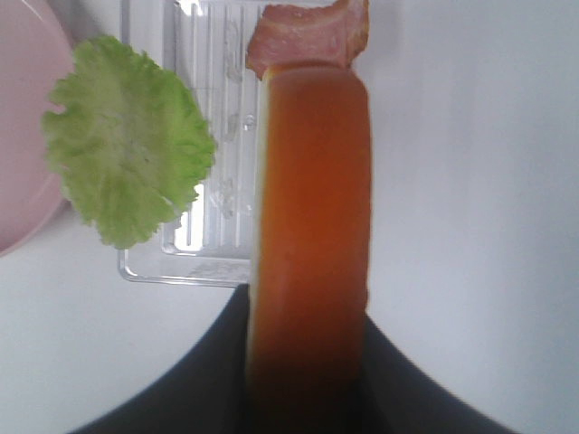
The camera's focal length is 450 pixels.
depth reading for the spot at pixel <446, 23> (millimetres)	294
the spot at pixel <37, 401> depth from viewpoint (millimetres)	326
the spot at pixel <44, 29> depth (from camera) (millimetres)	290
